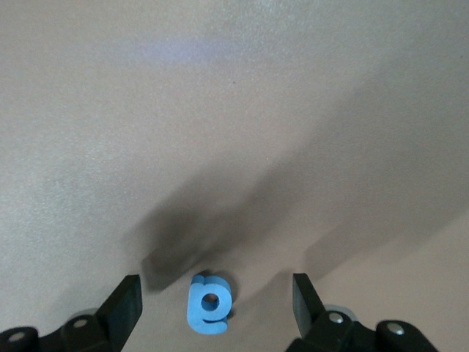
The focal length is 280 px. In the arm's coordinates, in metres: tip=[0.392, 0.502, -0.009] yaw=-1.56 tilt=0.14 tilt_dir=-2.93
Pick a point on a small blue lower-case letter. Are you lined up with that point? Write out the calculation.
Small blue lower-case letter: at (209, 302)
Spot straight below the gripper: (217, 280)
Gap right in the image ≈ -0.005 m
Gap up in the image ≈ -0.008 m
Image right, in the arm's axes = (cos(yaw), sin(yaw)) = (cos(-1.56), sin(-1.56)) = (0.011, -1.000)
Image up, in the arm's axes = (-sin(yaw), cos(yaw)) = (1.000, 0.011)
Move = gap right × image right + gap up × image up = -0.005 × (0.011, -1.000) + (-0.008) × (1.000, 0.011) = (-0.008, 0.005) m
Target = tip + move = (0.392, 0.502) + (-0.008, 0.005) = (0.384, 0.507) m
Length of the move = √((-0.008)² + 0.005²) = 0.009 m
Lined up (within 0.02 m)? 0.009 < 0.02, so yes
